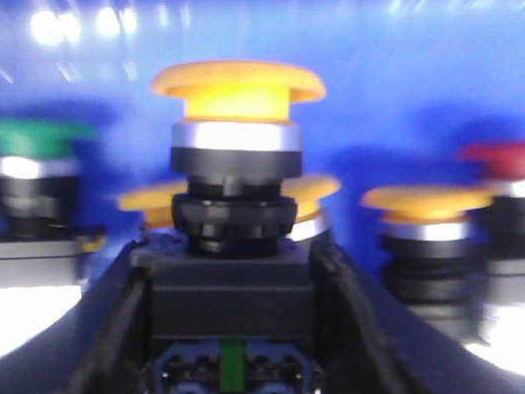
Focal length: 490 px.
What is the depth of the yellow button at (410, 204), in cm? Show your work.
Real span ≈ 4.4 cm
Edges: (363, 204), (489, 204)
Span in the image = 489 − 363 = 126 px
Distance from the camera = focal length × real span / span in the image = 490 × 4.4 / 126 = 17.1 cm
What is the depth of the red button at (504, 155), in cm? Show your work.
Real span ≈ 1.3 cm
Edges: (504, 142), (505, 179)
Span in the image = √((505 − 504)² + (179 − 142)²) = 37 px
Distance from the camera = focal length × real span / span in the image = 490 × 1.3 / 37 = 17.2 cm
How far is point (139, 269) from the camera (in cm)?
10.9
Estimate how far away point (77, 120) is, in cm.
19.8
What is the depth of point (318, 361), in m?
0.109
